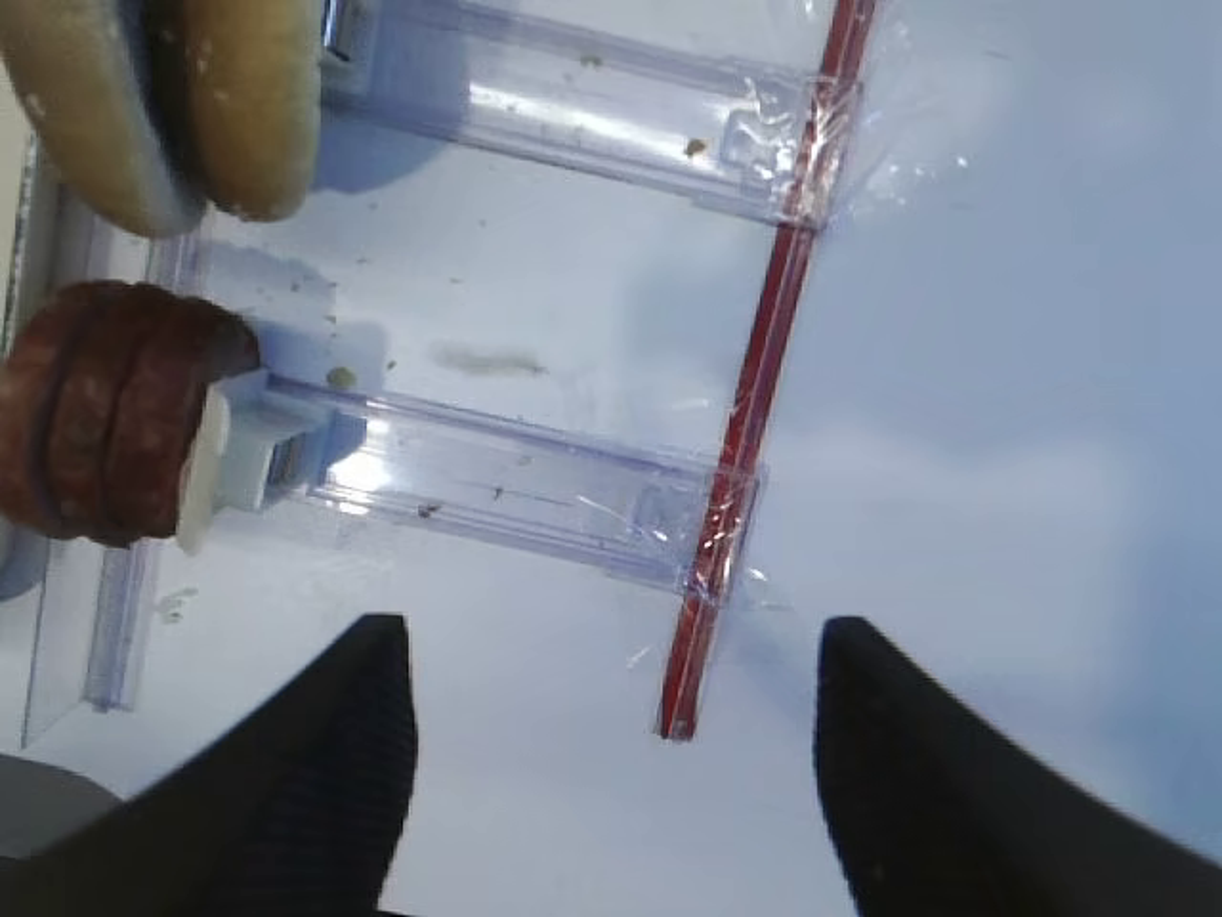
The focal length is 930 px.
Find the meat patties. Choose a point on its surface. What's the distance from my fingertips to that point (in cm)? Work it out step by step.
Where the fingertips would meet: pixel (614, 687), depth ≈ 11.9 cm
Meat patties: pixel (105, 409), depth ≈ 20.7 cm
Ahead = object depth - fingertip depth = 20.7 - 11.9 = 8.8 cm
Right of the fingertips ≈ -11.2 cm
Down from the fingertips ≈ -3.7 cm
Straight-line distance = sqrt(ahead^2 + right^2 + down^2) = sqrt(8.8^2 + (-11.2)^2 + (-3.7)^2) = 14.7 cm
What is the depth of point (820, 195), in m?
0.255
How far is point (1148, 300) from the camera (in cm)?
25.7
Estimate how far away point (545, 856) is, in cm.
28.5
